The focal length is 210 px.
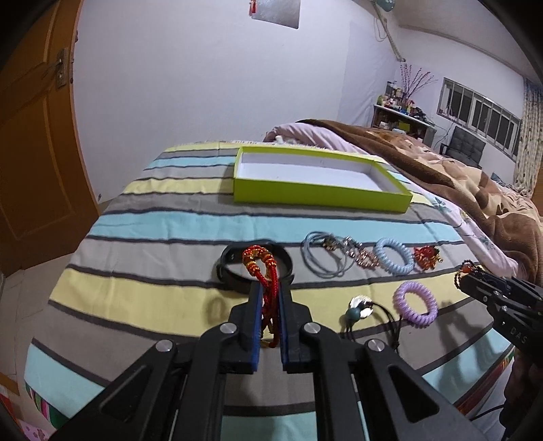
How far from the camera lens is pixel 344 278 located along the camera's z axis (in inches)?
7.30

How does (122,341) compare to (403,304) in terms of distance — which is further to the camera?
(403,304)

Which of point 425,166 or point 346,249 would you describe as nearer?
point 346,249

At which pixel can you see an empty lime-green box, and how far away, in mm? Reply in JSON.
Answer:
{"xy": [319, 196], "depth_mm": 265}

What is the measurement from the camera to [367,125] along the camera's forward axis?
6.614 feet

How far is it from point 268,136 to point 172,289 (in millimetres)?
772

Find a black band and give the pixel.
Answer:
(234, 271)

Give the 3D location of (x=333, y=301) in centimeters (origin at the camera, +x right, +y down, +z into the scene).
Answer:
(5.5, 5.8, 16.5)

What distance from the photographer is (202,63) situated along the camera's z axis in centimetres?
86.4

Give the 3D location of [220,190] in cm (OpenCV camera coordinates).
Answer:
(-6.9, -6.0, 28.7)

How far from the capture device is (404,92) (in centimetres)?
173.8

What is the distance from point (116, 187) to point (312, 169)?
47.88 inches

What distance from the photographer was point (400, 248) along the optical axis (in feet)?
0.71

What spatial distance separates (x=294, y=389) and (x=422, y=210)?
34.9cm

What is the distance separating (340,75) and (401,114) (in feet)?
2.98

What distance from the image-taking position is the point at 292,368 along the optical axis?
62 mm

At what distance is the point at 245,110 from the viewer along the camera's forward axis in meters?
1.22

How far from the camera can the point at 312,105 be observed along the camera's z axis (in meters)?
1.47

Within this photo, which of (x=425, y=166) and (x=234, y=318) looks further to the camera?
(x=425, y=166)
